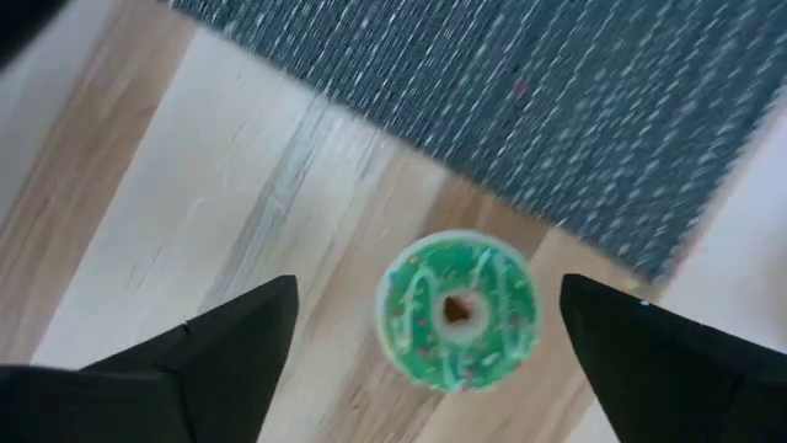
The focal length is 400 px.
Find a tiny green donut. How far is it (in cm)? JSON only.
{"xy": [455, 355], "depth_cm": 11.4}
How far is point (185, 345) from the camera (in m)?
0.067
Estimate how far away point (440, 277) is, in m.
0.113
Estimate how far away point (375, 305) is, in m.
0.128
